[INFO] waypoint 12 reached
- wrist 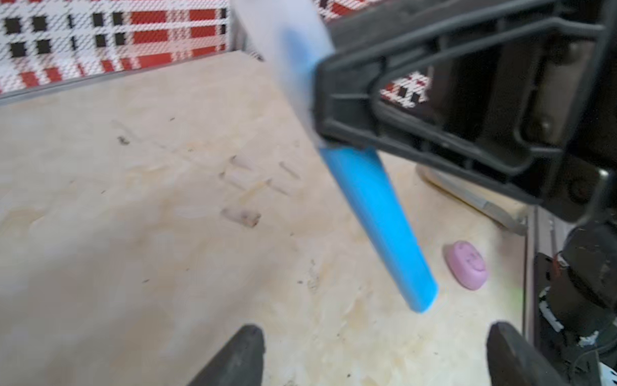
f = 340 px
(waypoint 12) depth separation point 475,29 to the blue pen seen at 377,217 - 0.031 m.
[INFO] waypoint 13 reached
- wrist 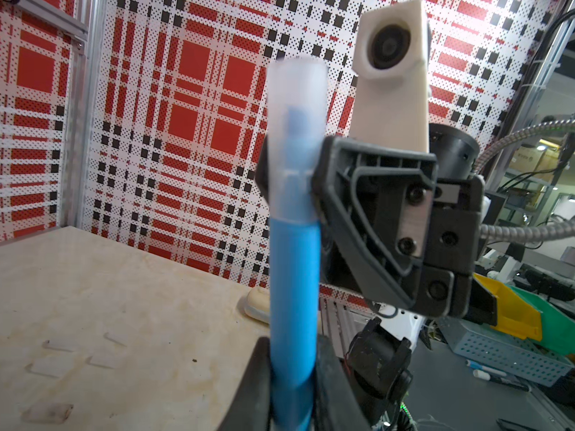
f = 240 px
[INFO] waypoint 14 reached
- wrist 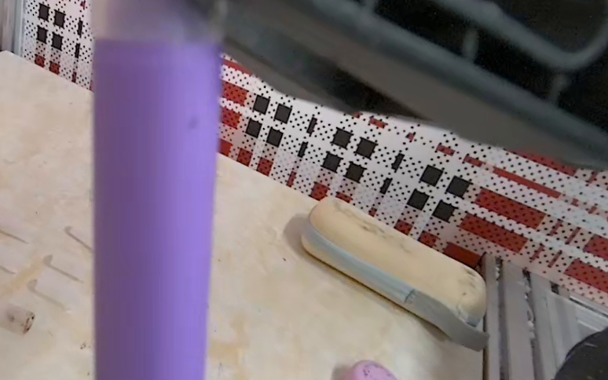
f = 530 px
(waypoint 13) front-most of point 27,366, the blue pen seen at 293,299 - The blue pen seen at 293,299.
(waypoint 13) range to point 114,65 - 0.607 m.
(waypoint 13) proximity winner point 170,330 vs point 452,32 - Point 170,330.
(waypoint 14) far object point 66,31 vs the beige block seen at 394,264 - Point 66,31.
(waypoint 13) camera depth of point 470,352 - 0.626 m.
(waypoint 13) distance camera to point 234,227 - 0.681 m.
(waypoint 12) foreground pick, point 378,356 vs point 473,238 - Point 378,356.
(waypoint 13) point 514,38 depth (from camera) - 0.541 m.
